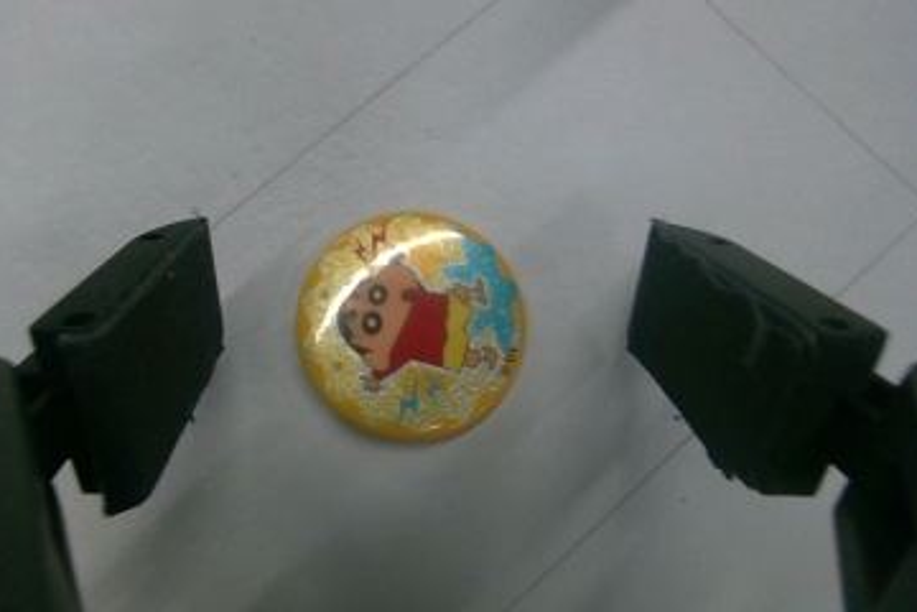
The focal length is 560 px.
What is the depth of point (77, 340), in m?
0.062
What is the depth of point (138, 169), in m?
0.116
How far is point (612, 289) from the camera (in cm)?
11.0
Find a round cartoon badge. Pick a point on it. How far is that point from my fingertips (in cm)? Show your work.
Where the fingertips would meet: at (414, 282), depth ≈ 10.8 cm
Round cartoon badge: at (411, 312), depth ≈ 10.6 cm
Ahead = object depth − fingertip depth = 10.6 − 10.8 = -0.2 cm
Right of the fingertips ≈ -0.1 cm
Down from the fingertips ≈ 0.6 cm
Total distance = √(ahead² + right² + down²) = √((-0.2)² + (-0.1)² + 0.6²) = 0.6 cm
